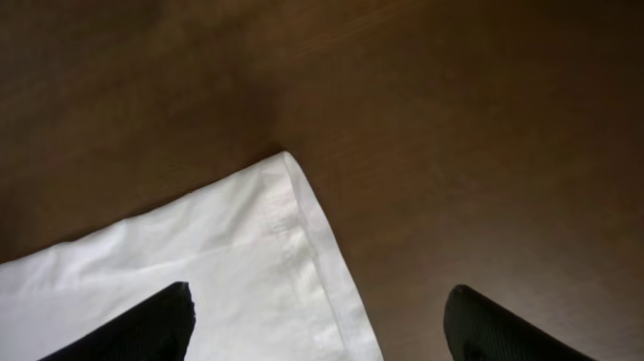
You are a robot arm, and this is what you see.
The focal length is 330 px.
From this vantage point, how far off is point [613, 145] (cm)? 21.1
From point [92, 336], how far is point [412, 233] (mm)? 192
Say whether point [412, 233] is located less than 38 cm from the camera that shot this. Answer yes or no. yes
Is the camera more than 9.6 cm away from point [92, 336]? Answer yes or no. no
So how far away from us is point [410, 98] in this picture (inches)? 8.9
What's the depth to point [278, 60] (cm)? 23.5
